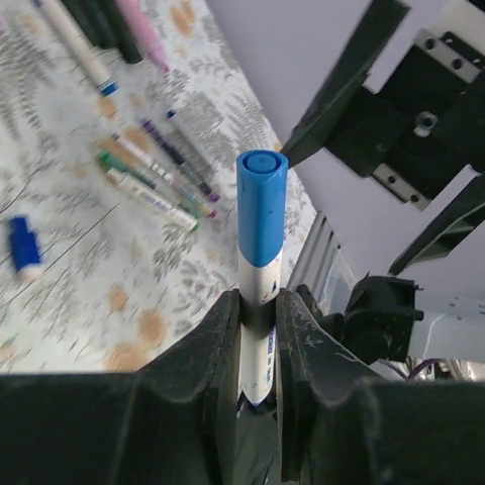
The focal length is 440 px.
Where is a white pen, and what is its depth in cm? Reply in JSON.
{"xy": [66, 27], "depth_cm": 35.0}
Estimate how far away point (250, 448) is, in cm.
39.3
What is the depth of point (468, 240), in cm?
73.4
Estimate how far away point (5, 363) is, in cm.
24.0
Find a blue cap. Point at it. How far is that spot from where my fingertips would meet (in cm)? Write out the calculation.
Where the fingertips would meet: pixel (262, 302), depth ~ 14.9 cm
Blue cap: pixel (262, 164), depth ~ 10.7 cm
Ahead = object depth - fingertip depth = 10.7 - 14.9 = -4.2 cm
Right of the fingertips ~ 0.1 cm
Down from the fingertips ~ -3.9 cm
Distance = sqrt(ahead**2 + right**2 + down**2) = sqrt((-4.2)**2 + 0.1**2 + (-3.9)**2) = 5.7 cm
